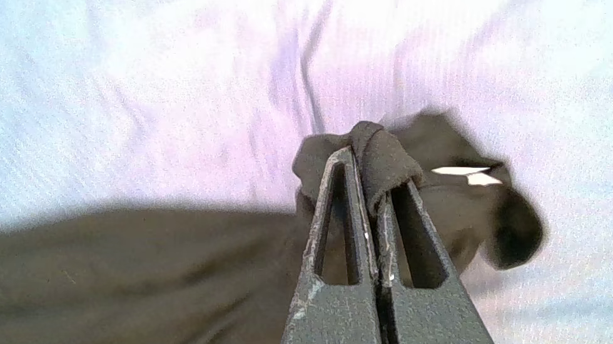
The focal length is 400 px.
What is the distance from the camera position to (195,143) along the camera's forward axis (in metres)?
0.398

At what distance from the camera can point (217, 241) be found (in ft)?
1.141

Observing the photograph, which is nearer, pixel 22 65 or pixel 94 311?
pixel 94 311

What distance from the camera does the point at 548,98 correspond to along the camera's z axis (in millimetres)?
350

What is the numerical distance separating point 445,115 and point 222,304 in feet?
0.833

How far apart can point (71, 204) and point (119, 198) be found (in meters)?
0.049

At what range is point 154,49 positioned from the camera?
0.431m

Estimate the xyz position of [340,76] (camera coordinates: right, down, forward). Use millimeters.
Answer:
(34, -94, 391)

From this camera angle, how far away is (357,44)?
397mm

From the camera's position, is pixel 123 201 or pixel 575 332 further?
pixel 123 201

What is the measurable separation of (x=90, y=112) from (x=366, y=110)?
28.4 centimetres

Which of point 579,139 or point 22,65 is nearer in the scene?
point 579,139

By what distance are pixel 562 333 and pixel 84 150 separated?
459mm

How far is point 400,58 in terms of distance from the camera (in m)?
0.386

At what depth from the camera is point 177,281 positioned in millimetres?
334

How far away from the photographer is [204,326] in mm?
320

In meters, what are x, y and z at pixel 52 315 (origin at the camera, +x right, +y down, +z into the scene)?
(-0.209, 0.118, 0.341)

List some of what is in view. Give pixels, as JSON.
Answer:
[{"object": "small white tag", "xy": [466, 174]}]
